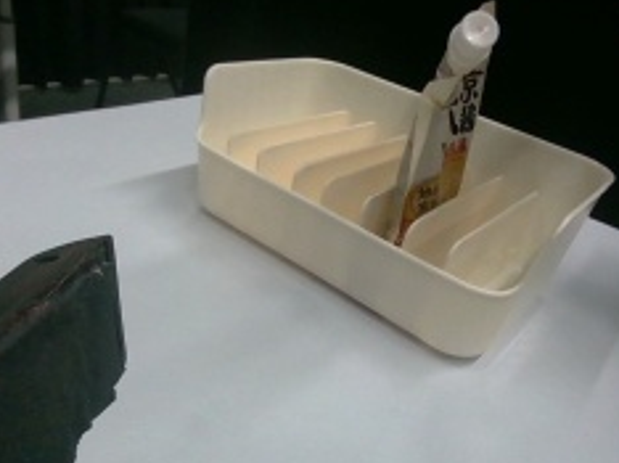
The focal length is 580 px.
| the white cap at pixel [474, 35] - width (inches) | 0.8 |
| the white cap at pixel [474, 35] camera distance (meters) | 0.261 |
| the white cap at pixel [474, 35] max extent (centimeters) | 2.8 |
